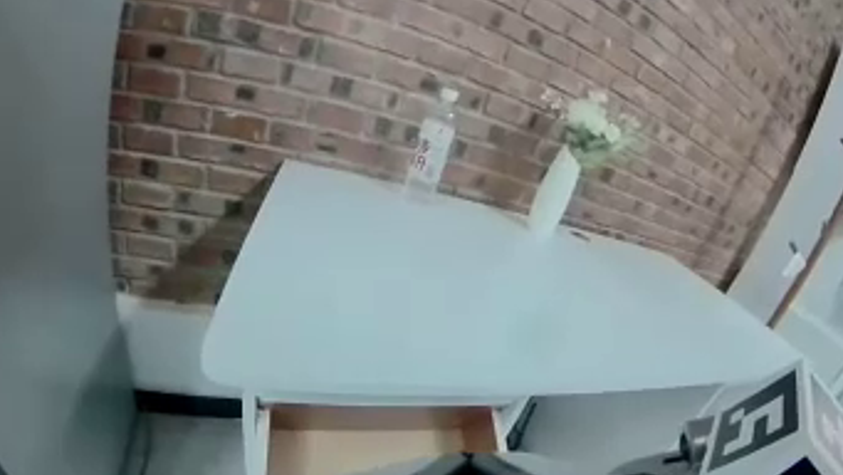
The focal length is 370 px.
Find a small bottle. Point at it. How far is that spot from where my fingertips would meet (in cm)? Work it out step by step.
Where the fingertips would meet: at (483, 444), depth ≈ 11.0 cm
Small bottle: at (438, 132), depth ≈ 66.3 cm
Ahead = object depth − fingertip depth = 66.3 − 11.0 = 55.3 cm
Right of the fingertips ≈ -4.3 cm
Down from the fingertips ≈ -31.3 cm
Straight-line distance = √(ahead² + right² + down²) = √(55.3² + (-4.3)² + (-31.3)²) = 63.7 cm
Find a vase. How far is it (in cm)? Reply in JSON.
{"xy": [552, 194], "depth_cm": 79.2}
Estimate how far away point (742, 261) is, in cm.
150.1
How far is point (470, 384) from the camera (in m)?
0.318
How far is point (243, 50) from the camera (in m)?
0.580
